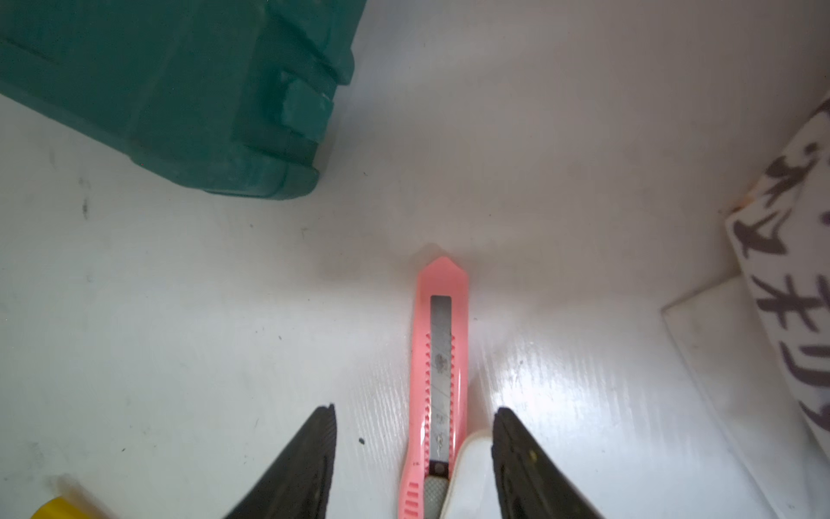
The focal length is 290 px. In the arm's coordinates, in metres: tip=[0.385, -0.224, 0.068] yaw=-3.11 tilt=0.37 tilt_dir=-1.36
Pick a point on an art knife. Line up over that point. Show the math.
Art knife: pixel (442, 360)
Where the gripper would land: (420, 357)
Gap right in the image ≈ 0.011 m
Gap up in the image ≈ -0.001 m
Image right, in the arm's axes = (cos(yaw), sin(yaw)) = (cos(-3.11), sin(-3.11)) = (-1.000, -0.032)
Image up, in the arm's axes = (-sin(yaw), cos(yaw)) = (0.032, -1.000)
Move = gap right × image right + gap up × image up = 0.011 × (-1.000, -0.032) + (-0.001) × (0.032, -1.000) = (-0.011, 0.001) m
Target = tip + move = (0.385, -0.224) + (-0.011, 0.001) = (0.374, -0.223) m
Length of the move = √((-0.011)² + 0.001²) = 0.011 m
Already lined up (within 0.02 m)? 0.011 < 0.02, so yes
